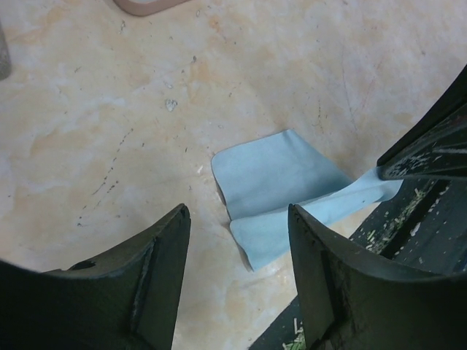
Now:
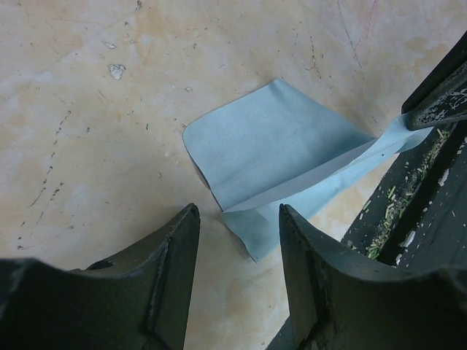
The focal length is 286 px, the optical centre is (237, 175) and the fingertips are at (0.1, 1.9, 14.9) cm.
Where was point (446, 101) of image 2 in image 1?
[406, 162]
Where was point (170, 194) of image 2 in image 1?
[194, 204]
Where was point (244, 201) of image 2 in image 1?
[249, 218]
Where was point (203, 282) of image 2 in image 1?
[210, 278]
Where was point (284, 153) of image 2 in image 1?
[287, 187]
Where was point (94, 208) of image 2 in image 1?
[137, 204]
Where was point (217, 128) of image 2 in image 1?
[238, 159]
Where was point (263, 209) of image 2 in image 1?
[264, 228]
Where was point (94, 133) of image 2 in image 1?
[147, 148]
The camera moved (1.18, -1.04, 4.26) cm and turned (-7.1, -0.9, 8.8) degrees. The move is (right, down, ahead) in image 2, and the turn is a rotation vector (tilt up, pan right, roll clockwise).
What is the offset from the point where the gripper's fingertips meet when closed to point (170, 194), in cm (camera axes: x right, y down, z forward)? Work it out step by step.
Same point in image 1: (194, 204)
Lens distortion: small
Without the rotation = (194, 204) rotated by (7.1, 0.9, -8.8) degrees = (201, 174)
Parallax in x = 201 - 170 = 31 px
Pixels from centre = 201 - 237 = -36 px
Depth = (focal length * move right - pixels from centre * move ahead) / parallax = (286 * 1.18 - (-36) * 4.26) / 31 = (337.48 - (-153.36)) / 31 = 490.84 / 31 = 15.8 cm
Right of the camera = (x - centre x) * depth / focal length = (170 - 237) * 15.8 / 286 = -3.7 cm
Down from the camera = (y - centre y) * depth / focal length = (194 - 175) * 15.8 / 286 = 1.0 cm
From the fingertips = (right, down, depth) - fingertips = (-3.7, 1.0, 15.8) - (0.1, 1.9, 14.9) = (-3.8, -0.9, 0.9) cm
Between the fingers? maybe
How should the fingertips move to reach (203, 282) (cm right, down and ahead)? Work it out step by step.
Same point in image 1: (210, 278)
Lens distortion: small
Without the rotation = (210, 278) rotated by (7.1, 0.9, -8.8) degrees = (228, 242)
Parallax in y = 242 - 282 = -40 px
Pixels from centre = 242 - 175 = 67 px
Depth = (focal length * move down - pixels from centre * move ahead) / parallax = (286 * (-1.04) - 67 * 4.26) / (-40) = (-297.44 - 285.42) / (-40) = -582.86 / (-40) = 14.6 cm
Right of the camera = (x - centre x) * depth / focal length = (203 - 237) * 14.6 / 286 = -1.7 cm
Down from the camera = (y - centre y) * depth / focal length = (282 - 175) * 14.6 / 286 = 5.5 cm
From the fingertips = (right, down, depth) - fingertips = (-1.7, 5.5, 14.6) - (0.1, 1.9, 14.9) = (-1.8, 3.6, -0.3) cm
Between the fingers? no
